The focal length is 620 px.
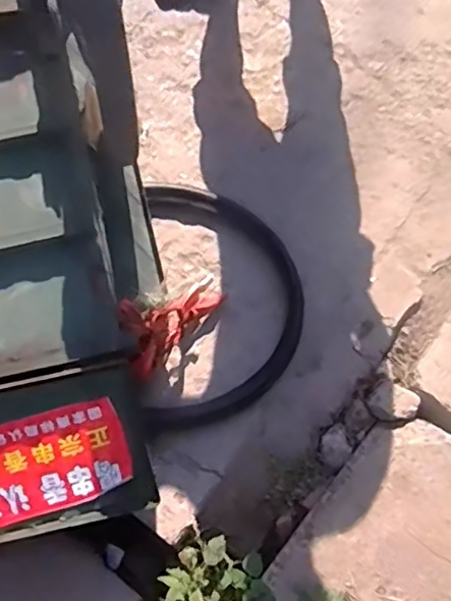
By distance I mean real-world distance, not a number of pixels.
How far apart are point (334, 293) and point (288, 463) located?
1.430 ft

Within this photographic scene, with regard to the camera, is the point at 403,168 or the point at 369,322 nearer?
the point at 369,322

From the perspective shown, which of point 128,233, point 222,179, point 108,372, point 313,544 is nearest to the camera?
point 108,372

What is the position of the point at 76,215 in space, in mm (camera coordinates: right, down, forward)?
(-285, -160, 1193)

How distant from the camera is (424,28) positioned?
6.128 ft

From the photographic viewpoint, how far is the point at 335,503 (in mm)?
1325

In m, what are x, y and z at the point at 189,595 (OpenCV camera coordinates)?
(-0.073, 0.603, 1.224)

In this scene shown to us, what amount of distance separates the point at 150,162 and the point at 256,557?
1002 millimetres

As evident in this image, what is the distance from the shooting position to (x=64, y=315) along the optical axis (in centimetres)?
118.7

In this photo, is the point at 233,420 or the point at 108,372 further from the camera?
the point at 233,420

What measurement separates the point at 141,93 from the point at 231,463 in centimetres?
101.2

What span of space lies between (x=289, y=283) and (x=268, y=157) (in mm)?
405

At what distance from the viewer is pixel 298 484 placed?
4.528ft

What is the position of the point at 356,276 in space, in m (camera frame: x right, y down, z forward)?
(0.318, -0.054, 1.544)

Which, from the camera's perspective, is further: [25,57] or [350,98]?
[350,98]

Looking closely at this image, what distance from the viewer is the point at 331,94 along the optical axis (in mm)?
1748

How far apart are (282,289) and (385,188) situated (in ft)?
1.371

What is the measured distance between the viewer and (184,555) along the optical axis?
50.22 inches

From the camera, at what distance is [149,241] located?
1.467 metres

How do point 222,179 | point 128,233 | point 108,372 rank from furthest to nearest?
point 222,179 → point 128,233 → point 108,372

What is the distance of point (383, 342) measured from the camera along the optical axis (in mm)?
1460

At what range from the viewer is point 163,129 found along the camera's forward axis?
5.480 ft

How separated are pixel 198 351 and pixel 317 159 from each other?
24.13 inches
